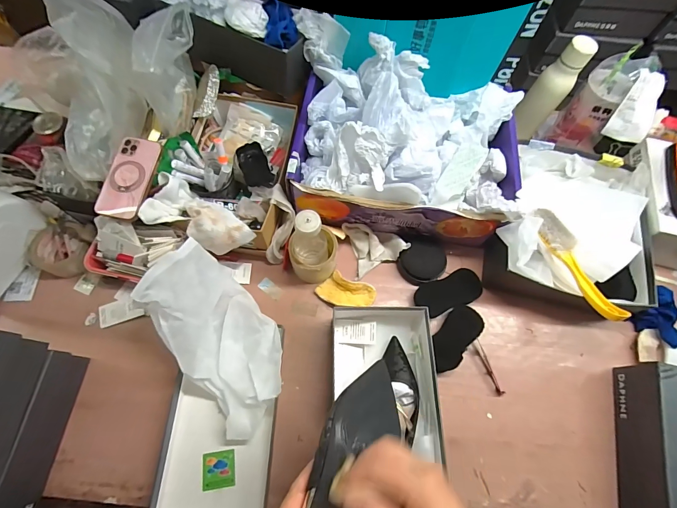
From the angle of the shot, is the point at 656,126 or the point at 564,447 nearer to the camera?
the point at 564,447

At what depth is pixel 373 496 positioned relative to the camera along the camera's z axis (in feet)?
0.909

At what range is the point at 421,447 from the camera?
0.484 m

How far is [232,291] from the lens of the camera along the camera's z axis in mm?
577

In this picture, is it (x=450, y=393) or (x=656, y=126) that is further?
(x=656, y=126)

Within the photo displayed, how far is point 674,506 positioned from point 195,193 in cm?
85.6

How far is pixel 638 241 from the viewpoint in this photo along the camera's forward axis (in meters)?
0.609

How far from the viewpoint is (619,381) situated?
22.87 inches

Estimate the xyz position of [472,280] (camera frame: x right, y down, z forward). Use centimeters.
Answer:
(25.1, 4.9, 62.4)

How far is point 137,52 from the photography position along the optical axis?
1.636ft

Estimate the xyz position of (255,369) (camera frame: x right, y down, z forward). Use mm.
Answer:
(-135, 188, 541)

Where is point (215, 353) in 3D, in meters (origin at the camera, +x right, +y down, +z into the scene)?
(-0.203, 0.165, 0.548)

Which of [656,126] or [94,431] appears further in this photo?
[656,126]

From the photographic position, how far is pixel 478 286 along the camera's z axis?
62.1 cm

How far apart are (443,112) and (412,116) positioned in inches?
2.37

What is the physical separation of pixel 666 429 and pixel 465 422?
0.274 meters

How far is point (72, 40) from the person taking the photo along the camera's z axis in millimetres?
468

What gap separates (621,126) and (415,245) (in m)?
0.438

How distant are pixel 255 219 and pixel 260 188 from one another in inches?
3.67

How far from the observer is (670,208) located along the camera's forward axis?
601 millimetres

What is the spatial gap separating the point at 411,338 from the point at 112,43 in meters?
0.688

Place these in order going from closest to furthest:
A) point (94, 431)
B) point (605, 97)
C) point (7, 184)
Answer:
1. point (94, 431)
2. point (605, 97)
3. point (7, 184)

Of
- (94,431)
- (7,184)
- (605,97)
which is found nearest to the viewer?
(94,431)
